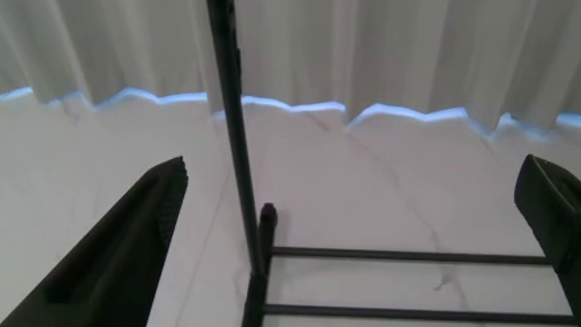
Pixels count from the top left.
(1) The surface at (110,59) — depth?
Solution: 137 centimetres from the camera.
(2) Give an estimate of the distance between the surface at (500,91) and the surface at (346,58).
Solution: Roughly 45 centimetres.
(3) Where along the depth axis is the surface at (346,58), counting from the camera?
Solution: It's roughly 123 centimetres from the lens.
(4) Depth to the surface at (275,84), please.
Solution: Somewhere near 136 centimetres.
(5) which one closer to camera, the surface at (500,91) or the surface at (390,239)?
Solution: The surface at (390,239) sits closer.
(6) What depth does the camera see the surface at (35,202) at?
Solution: Depth: 110 centimetres.
